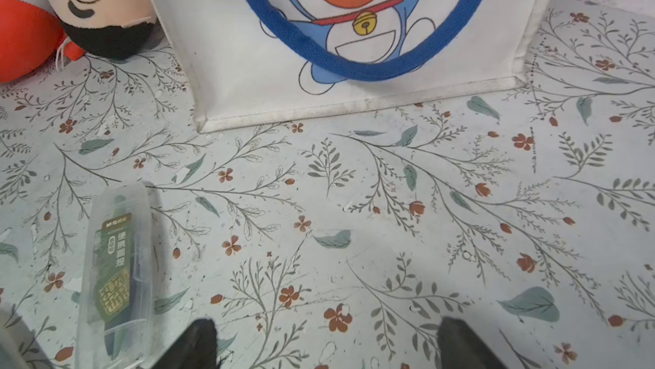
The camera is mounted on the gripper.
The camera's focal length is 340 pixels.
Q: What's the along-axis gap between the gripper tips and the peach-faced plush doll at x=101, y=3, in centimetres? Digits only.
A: 31.5
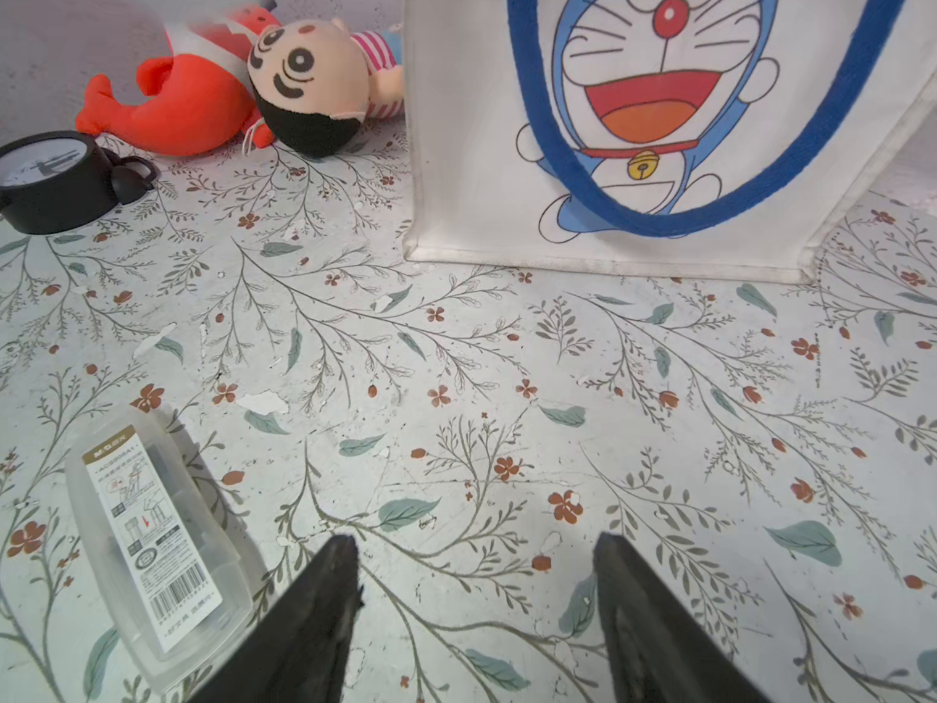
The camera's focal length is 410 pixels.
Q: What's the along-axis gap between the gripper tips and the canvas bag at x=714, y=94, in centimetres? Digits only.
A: 21.4
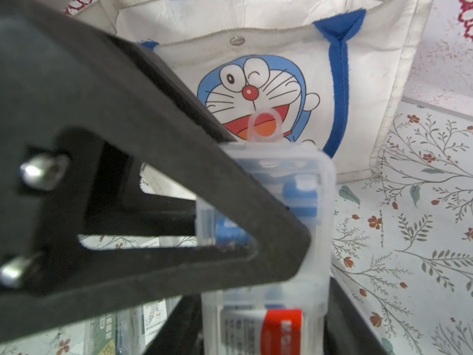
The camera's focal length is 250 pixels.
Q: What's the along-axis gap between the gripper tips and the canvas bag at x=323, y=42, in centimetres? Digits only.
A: 16.3
